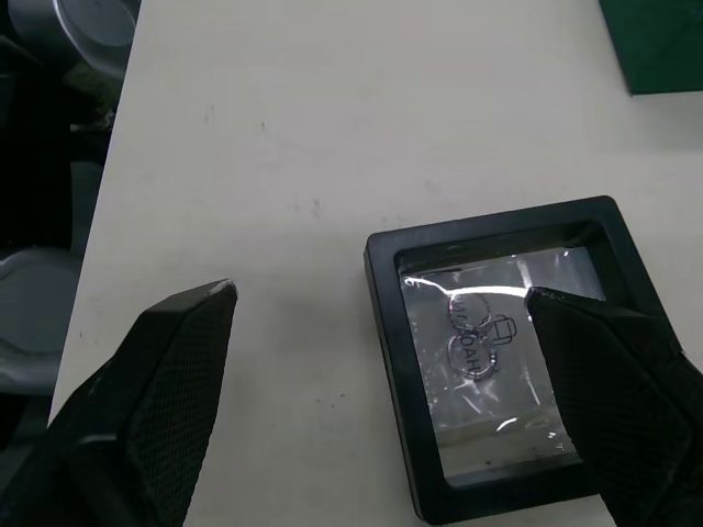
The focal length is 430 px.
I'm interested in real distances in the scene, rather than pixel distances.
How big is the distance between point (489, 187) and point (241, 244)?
0.250 ft

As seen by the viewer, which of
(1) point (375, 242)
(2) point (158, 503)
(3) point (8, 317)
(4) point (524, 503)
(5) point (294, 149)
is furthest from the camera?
(3) point (8, 317)

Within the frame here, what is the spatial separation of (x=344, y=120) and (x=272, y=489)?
0.110 m

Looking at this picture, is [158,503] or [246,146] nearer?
[158,503]

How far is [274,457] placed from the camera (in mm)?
107

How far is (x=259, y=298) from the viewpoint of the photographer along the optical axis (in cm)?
12.2

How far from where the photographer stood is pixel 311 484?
4.13 inches

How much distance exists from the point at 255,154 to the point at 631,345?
0.375 ft

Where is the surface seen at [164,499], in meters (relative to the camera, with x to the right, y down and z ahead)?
(-0.028, 0.035, 0.063)

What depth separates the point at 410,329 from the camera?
4.08 inches

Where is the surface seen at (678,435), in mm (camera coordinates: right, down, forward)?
(45, 24, 58)

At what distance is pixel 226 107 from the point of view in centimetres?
14.5

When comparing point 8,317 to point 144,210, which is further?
point 8,317

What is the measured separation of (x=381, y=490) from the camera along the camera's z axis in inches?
4.08

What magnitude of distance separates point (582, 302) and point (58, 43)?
15.47 inches

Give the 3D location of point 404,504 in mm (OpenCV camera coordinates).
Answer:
(13, 60, 104)

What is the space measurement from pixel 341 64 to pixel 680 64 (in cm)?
11.3

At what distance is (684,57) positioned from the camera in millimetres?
139

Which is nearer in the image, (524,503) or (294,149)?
(524,503)

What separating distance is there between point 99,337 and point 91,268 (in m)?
0.022

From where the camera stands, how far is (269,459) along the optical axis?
0.107m

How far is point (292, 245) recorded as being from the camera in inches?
5.02

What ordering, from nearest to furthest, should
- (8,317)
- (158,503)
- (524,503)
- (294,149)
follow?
(158,503) < (524,503) < (294,149) < (8,317)
